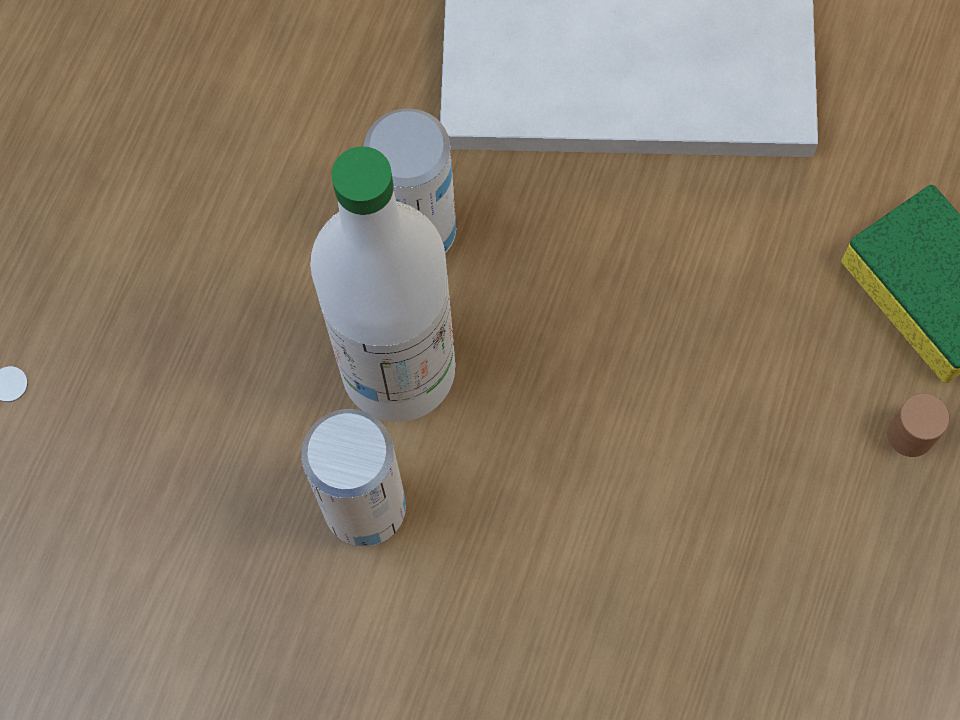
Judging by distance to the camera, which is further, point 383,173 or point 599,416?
point 599,416

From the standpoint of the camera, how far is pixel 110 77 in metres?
1.215

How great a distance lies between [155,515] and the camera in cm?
111.1

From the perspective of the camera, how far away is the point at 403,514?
1096 mm

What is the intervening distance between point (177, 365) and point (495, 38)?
1.034ft

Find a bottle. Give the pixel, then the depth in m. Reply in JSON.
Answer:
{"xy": [384, 293], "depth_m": 0.936}

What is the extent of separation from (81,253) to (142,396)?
113 millimetres

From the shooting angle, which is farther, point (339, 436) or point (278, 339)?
point (278, 339)

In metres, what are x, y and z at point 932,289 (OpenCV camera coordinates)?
(0.293, -0.046, 1.114)

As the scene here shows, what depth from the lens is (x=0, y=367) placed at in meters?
1.146

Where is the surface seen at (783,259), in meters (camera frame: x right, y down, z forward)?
(0.205, -0.068, 1.162)

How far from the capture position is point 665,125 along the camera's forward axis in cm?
117.2

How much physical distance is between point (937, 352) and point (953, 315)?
0.026 m

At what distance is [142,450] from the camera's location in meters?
1.125

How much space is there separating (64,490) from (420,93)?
1.202 feet

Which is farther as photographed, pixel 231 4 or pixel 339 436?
pixel 231 4

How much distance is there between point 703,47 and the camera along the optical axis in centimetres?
119.1

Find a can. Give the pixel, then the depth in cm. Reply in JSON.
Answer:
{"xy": [355, 476], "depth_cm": 97.9}

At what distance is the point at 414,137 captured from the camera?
1.048 metres
